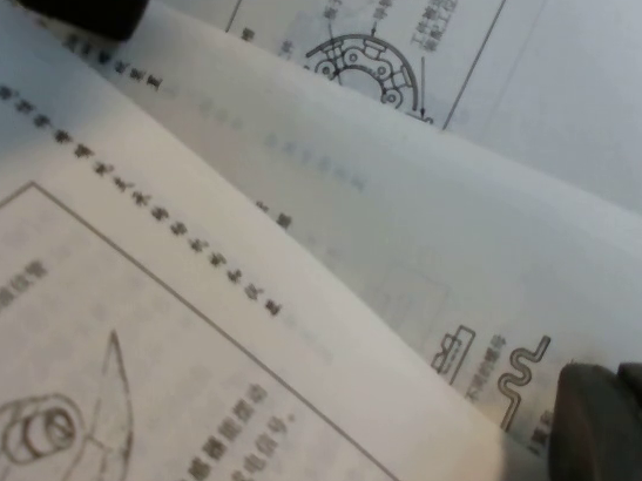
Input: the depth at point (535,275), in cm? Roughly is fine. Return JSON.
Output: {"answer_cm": 13}
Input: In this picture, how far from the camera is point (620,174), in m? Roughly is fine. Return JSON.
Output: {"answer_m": 0.13}
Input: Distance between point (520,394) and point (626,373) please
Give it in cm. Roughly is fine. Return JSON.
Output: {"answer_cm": 2}
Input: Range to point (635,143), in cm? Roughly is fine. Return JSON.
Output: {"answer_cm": 13}
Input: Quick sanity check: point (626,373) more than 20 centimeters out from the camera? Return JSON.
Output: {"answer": false}
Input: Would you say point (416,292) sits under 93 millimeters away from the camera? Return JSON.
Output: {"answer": false}
